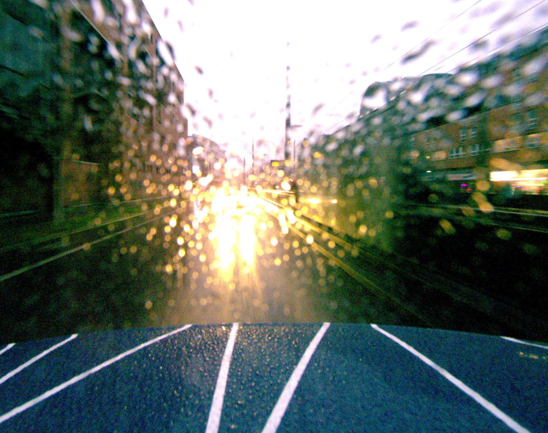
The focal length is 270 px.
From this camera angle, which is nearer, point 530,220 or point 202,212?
point 530,220

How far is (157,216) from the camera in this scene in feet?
103

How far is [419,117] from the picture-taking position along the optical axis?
565 cm

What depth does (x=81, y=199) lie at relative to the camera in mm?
17398

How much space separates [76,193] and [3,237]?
10.2 m

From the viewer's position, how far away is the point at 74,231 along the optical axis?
31.6 ft

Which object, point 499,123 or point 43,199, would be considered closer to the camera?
point 43,199

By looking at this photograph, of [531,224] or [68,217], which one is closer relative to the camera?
[531,224]

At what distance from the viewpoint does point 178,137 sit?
4192cm

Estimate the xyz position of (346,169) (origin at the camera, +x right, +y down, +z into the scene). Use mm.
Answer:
(1738, -1184, 6868)

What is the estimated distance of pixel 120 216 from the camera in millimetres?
14437

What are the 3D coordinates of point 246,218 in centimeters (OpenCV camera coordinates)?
(-190, 9, 1769)

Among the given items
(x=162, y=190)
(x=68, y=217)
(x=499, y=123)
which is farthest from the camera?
(x=499, y=123)

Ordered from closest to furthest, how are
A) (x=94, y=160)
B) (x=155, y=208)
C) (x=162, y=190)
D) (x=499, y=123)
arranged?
(x=155, y=208) < (x=94, y=160) < (x=162, y=190) < (x=499, y=123)

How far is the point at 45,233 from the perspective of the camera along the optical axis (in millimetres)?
8940

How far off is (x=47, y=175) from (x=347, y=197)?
16.4 m

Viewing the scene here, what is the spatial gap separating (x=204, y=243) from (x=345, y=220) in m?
3.97

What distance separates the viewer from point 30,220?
1137 cm

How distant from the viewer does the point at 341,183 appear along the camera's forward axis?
22.5 feet

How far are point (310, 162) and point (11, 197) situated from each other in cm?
1445

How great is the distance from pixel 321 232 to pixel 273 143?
11.7 m

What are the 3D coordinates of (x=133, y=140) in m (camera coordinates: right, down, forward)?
(-13.63, -7.25, 23.70)

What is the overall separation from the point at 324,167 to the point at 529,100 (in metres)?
43.6
